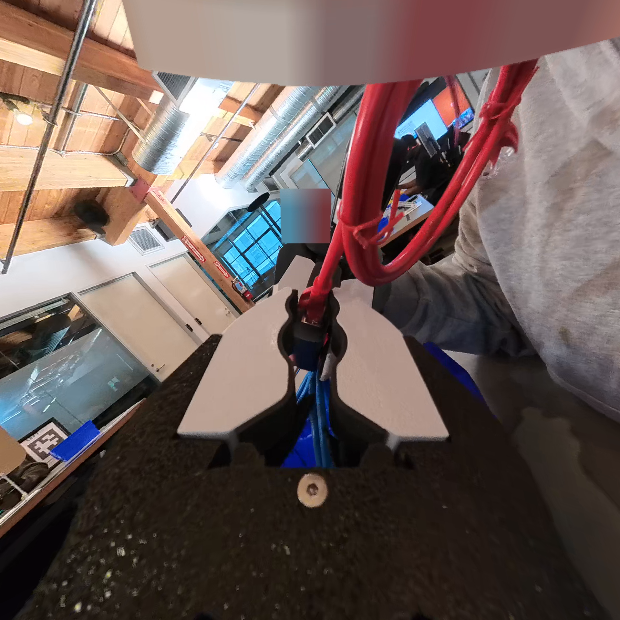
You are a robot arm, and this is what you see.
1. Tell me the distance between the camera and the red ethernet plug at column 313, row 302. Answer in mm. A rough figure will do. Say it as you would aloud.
one hundred thirty-one millimetres
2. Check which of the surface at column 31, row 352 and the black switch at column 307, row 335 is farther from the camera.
the surface at column 31, row 352
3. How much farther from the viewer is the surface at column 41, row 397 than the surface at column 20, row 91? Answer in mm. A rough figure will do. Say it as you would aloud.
six hundred eighty millimetres
